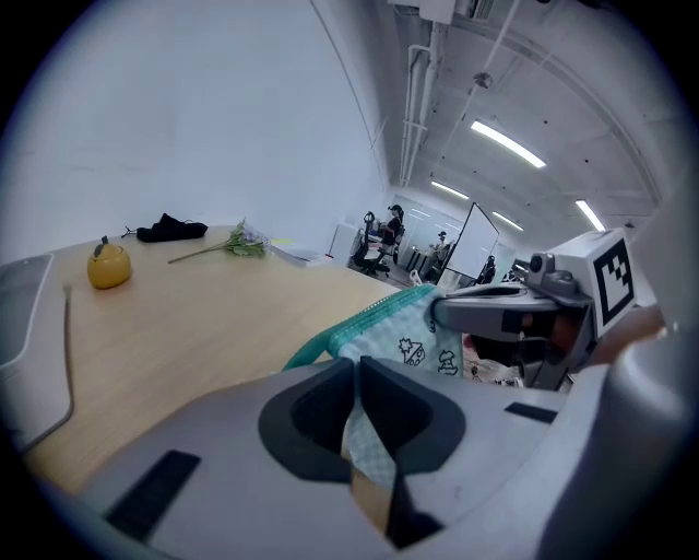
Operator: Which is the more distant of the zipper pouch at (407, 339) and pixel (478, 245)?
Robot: pixel (478, 245)
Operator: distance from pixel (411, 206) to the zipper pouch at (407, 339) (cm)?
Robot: 542.5
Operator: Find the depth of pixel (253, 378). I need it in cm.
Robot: 16.7
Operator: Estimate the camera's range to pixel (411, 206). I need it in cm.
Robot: 472.3
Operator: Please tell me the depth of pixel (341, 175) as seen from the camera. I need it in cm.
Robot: 169.2
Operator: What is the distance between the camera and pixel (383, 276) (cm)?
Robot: 349.7
